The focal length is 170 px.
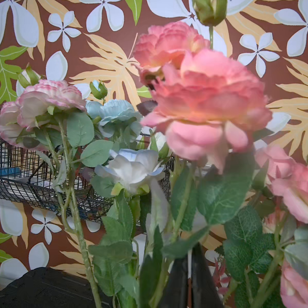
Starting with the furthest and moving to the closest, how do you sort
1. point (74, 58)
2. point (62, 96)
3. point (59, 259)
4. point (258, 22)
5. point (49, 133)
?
point (59, 259), point (74, 58), point (258, 22), point (49, 133), point (62, 96)

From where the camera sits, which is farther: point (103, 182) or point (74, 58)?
point (74, 58)

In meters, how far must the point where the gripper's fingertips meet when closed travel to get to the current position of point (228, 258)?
0.08

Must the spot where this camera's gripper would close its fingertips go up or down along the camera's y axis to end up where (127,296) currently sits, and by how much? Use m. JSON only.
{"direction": "down", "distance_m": 0.088}

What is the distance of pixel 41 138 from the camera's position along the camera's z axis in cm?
25.5

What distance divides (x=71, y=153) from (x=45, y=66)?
1.388ft

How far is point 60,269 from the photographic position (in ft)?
1.84

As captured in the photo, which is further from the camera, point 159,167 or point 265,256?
point 159,167

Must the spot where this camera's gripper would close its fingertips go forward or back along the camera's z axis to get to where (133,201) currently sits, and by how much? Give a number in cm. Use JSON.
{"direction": "forward", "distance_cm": 11.7}

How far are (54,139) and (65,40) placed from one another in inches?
15.05

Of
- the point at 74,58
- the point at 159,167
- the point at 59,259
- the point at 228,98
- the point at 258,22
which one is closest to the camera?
the point at 228,98

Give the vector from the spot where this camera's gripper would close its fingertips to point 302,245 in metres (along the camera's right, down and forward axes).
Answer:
(0.088, 0.013, 0.015)

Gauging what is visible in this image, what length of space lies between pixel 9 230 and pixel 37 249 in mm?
101

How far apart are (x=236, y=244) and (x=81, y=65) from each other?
53.3 cm

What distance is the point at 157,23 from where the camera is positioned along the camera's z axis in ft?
1.43

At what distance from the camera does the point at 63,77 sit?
524 mm

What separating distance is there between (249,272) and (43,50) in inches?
25.71

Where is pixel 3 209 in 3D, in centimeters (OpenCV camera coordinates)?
(-43.1, 15.2, 61.1)

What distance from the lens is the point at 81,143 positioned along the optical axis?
0.24 meters

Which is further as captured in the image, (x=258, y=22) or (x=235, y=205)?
(x=258, y=22)

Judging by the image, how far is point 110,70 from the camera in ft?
1.58

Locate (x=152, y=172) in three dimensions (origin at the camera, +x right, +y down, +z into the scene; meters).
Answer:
(0.000, 0.019, 0.195)

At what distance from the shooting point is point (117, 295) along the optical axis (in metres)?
0.20

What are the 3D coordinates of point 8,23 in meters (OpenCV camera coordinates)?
(-0.387, -0.334, 0.566)

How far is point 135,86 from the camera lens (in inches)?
18.26

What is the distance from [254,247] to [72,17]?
62.6 centimetres

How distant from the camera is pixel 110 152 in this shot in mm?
214
